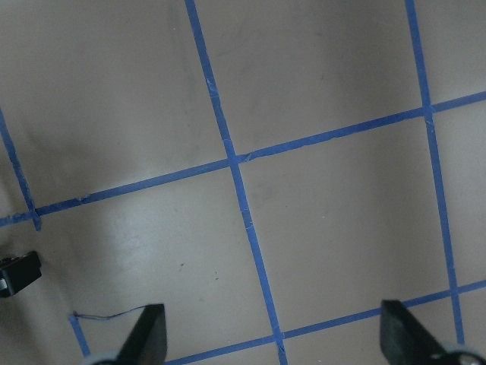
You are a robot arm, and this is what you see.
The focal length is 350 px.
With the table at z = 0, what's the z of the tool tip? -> 27.1 cm
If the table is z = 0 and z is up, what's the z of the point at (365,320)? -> 0.0 cm
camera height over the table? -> 41.7 cm
